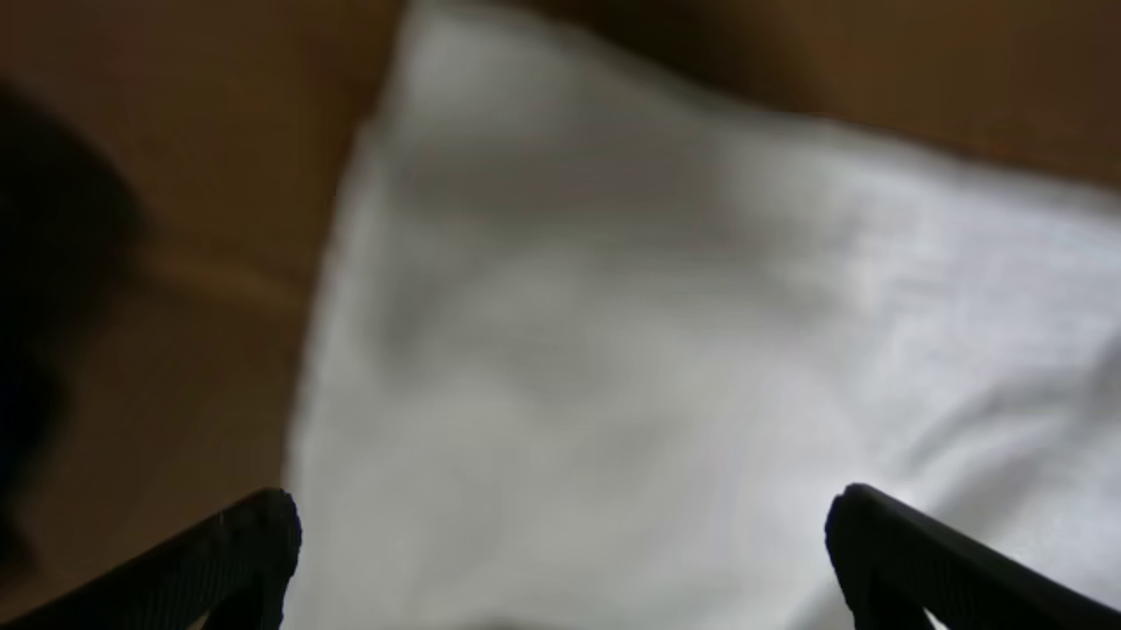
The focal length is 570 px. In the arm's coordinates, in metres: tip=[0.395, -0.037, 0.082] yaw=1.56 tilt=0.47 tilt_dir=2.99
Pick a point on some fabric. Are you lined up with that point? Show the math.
Fabric: at (694, 307)
Where the gripper would land: (542, 423)
Offset right in the picture ≈ 0.050 m
Offset up in the picture ≈ 0.038 m
Picture right, in the arm's axes = (cos(yaw), sin(yaw)) = (cos(1.56), sin(1.56)) = (0.011, 1.000)
Picture up, in the arm's axes = (-sin(yaw), cos(yaw)) = (-1.000, 0.011)
Move = offset right × picture right + offset up × picture up = 0.050 × (0.011, 1.000) + 0.038 × (-1.000, 0.011) = (-0.037, 0.050) m
Goal = tip + move = (0.395, -0.037) + (-0.037, 0.050) = (0.358, 0.013) m
Distance to move = √((-0.037)² + 0.050²) = 0.062 m
Lined up (within 0.02 m)? 0.062 ≥ 0.02, so no
